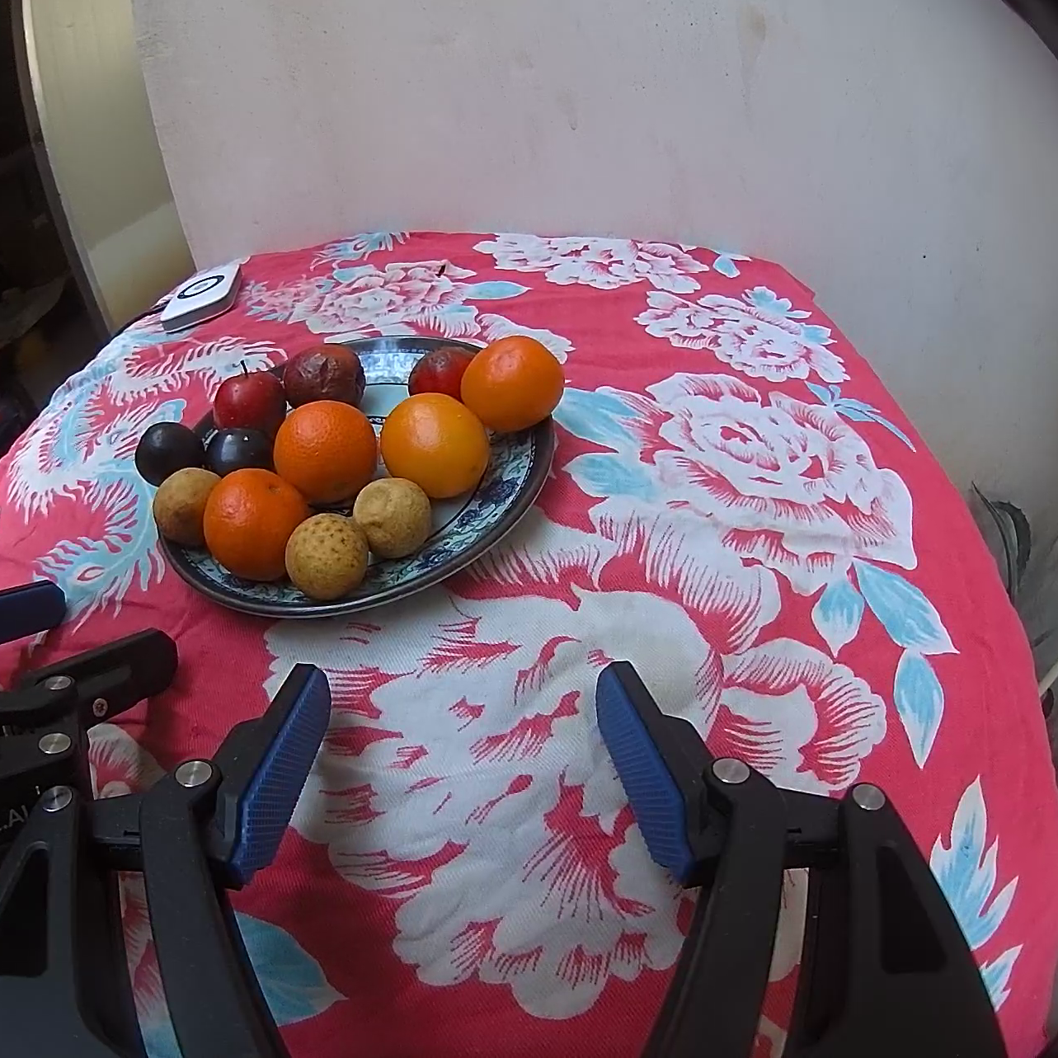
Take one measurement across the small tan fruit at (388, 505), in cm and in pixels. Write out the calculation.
True size: about 2.3 cm
Endpoints: (375, 481), (414, 551)
Size in pixels = sqrt((414 - 375)^2 + (551 - 481)^2) = 80 px
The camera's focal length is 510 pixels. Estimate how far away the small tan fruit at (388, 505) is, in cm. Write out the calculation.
Distance = focal length * true size / size in pixels = 510 * 2.3 / 80 = 14.7 cm
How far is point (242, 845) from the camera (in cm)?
6.2
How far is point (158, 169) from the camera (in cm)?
104.0
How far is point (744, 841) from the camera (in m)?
0.057
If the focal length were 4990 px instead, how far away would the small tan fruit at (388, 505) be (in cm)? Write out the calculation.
Distance = focal length * true size / size in pixels = 4990 * 2.3 / 80 = 143.5 cm
